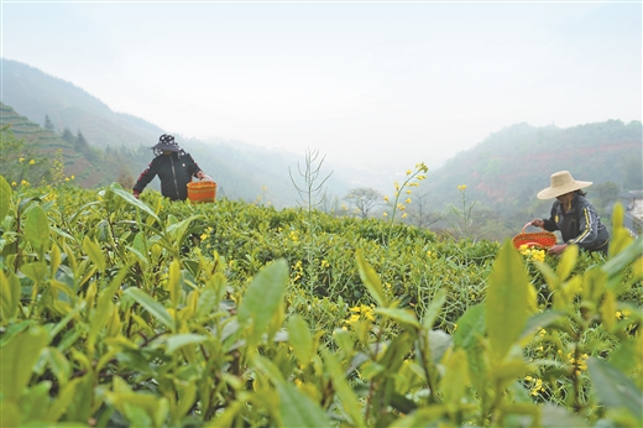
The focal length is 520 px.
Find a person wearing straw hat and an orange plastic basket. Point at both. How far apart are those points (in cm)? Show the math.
Person wearing straw hat: at (573, 215), depth ≈ 403.8 cm
Orange plastic basket: at (534, 239), depth ≈ 385.3 cm
Offset across the image ≈ 41.6 cm
Depth offset = 403.8 - 385.3 = 18.5 cm
Distance = sqrt(offset across the image^2 + depth offset^2) = sqrt(41.6^2 + 18.5^2) = 45.5 cm
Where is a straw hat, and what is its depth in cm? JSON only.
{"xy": [562, 186], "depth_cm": 413.3}
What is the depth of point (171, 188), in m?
5.226
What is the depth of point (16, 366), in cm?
113.3
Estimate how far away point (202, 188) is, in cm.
452.2
